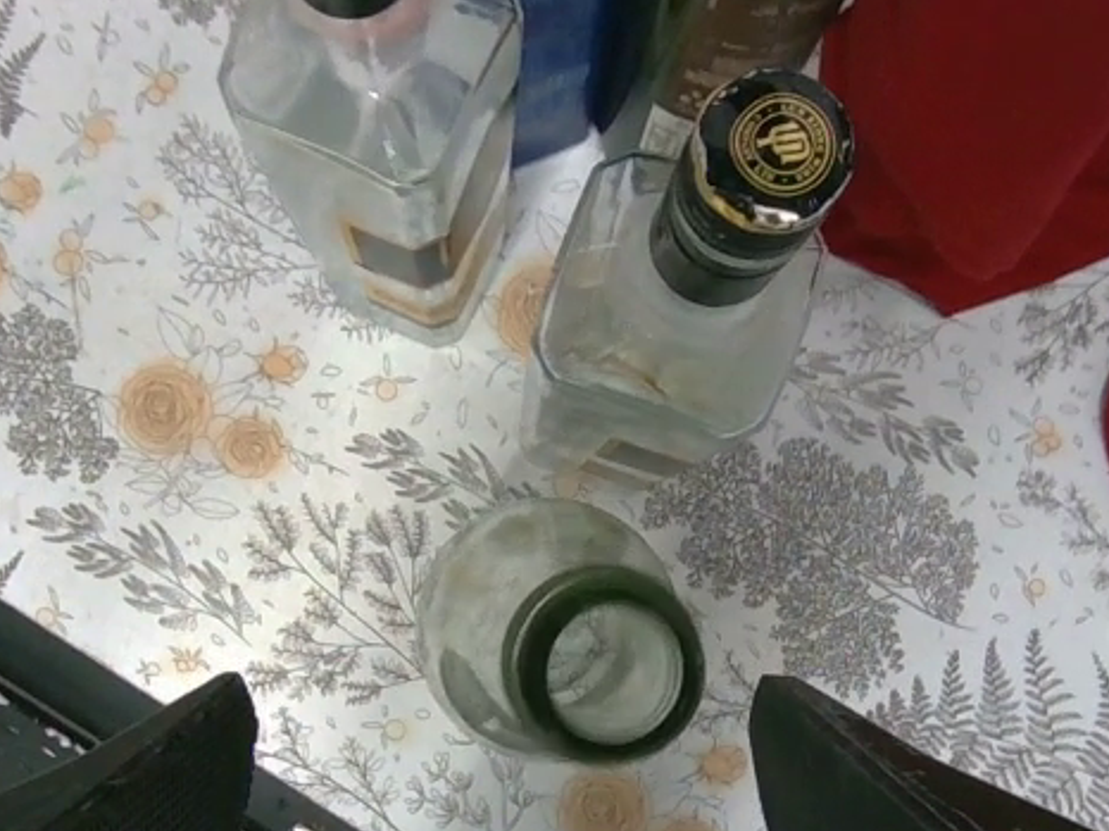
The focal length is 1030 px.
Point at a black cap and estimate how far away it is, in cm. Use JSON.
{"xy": [765, 172], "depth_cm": 17.5}
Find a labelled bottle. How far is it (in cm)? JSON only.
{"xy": [674, 322], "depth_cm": 23.6}
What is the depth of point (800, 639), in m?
0.457
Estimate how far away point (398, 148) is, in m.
0.260
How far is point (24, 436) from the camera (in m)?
0.451
